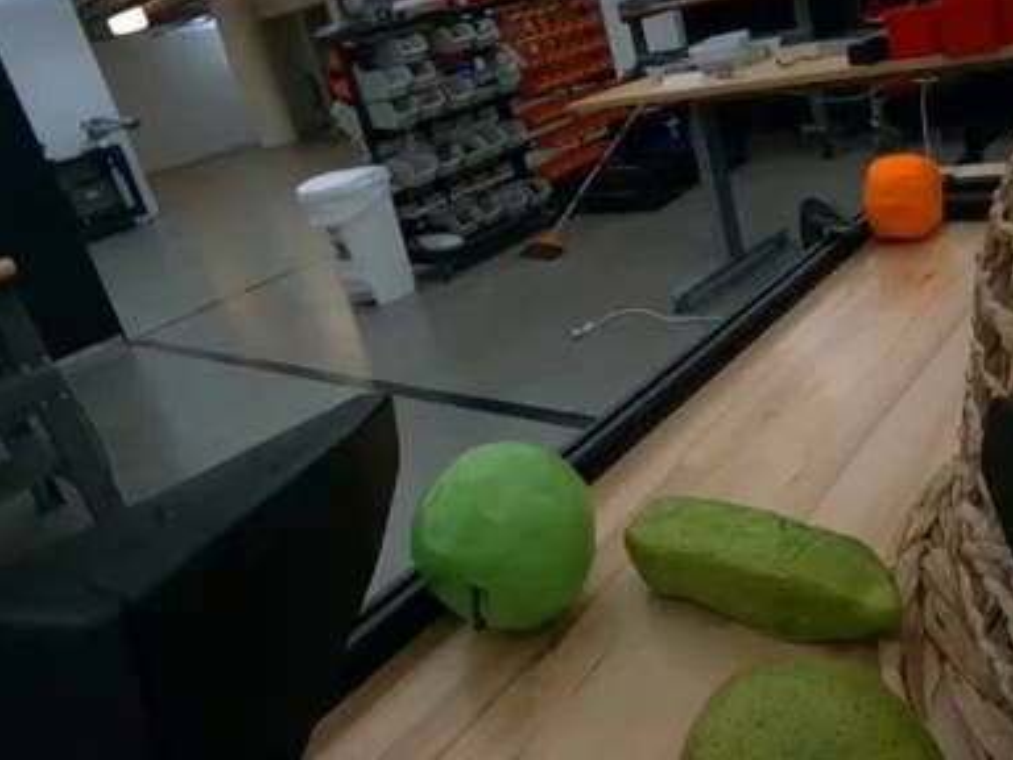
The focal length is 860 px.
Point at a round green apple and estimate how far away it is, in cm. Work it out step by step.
Location: (505, 518)
Endpoints: (502, 444), (502, 629)
Size in pixels = 629 - 444 = 185 px
True size ~ 7.8 cm
Depth = focal length * true size / size in pixels = 860 * 7.8 / 185 = 36.3 cm
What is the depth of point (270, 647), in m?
0.076
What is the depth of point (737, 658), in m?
0.337
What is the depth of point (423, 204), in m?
4.143
